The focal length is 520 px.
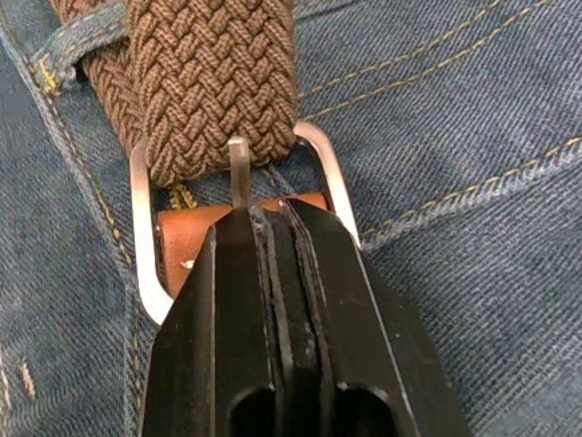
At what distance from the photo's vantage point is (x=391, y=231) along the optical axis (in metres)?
0.103

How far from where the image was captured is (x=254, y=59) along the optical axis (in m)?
0.087

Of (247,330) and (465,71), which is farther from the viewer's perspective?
(465,71)

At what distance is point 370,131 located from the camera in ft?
0.364

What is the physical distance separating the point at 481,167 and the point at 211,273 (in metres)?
0.059

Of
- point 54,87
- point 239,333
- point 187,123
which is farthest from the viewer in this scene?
point 54,87

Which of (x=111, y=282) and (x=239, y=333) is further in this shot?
(x=111, y=282)

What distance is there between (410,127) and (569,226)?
0.111 ft

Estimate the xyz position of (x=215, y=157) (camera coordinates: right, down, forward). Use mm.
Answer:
(-14, -11, 94)

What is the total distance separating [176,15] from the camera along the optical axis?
82 millimetres

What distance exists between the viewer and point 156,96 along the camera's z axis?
0.286ft

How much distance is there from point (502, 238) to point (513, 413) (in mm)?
29

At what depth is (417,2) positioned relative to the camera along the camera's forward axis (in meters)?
0.122

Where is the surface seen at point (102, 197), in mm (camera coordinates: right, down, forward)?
(-41, -5, 110)

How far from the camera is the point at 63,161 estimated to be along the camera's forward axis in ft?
0.386

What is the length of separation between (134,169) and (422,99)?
0.061 metres

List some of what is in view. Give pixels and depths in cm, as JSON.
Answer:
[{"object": "silver buckle", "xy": [329, 179], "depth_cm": 9.6}, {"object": "braided belt", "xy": [203, 18], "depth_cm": 8.2}]

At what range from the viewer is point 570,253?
3.72 inches
